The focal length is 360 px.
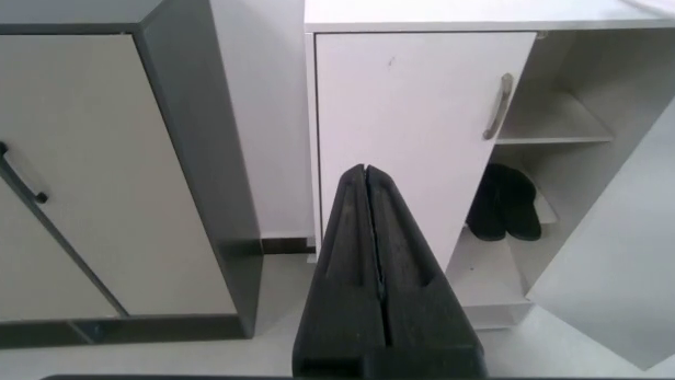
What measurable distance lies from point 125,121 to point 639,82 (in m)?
0.649

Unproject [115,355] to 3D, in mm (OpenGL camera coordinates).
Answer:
(-488, -364, -780)

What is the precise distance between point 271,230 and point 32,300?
0.484 m

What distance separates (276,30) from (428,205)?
370 mm

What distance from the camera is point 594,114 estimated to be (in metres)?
0.561

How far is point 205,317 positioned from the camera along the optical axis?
722mm

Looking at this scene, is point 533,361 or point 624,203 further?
point 533,361

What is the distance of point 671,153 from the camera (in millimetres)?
464

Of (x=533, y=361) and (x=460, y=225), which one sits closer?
(x=460, y=225)

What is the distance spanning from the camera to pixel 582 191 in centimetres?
58.7

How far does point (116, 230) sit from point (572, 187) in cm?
73.9

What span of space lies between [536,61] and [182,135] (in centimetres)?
59.2

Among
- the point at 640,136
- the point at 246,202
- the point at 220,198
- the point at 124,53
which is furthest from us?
the point at 246,202

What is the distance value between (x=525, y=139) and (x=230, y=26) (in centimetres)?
49.0

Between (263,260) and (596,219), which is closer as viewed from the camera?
(596,219)

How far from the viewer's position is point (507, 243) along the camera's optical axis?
0.837 metres

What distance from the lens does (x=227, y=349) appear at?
31.26 inches

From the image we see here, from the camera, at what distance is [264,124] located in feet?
2.305

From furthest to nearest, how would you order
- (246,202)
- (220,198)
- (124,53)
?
(246,202)
(220,198)
(124,53)

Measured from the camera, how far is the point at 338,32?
35.2 centimetres

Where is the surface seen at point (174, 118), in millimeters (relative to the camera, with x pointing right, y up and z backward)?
(-188, 82, -415)

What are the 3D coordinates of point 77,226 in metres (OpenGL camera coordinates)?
(-0.382, -0.053, -0.522)

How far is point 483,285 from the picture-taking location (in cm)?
77.3
